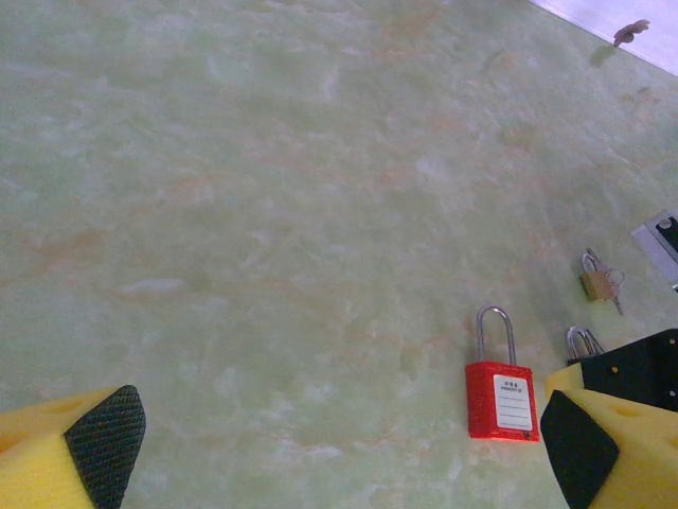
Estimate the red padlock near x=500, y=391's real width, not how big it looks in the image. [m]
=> 0.042 meters
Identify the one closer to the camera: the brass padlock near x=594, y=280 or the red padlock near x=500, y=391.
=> the red padlock
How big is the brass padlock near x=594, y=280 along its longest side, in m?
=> 0.045 meters
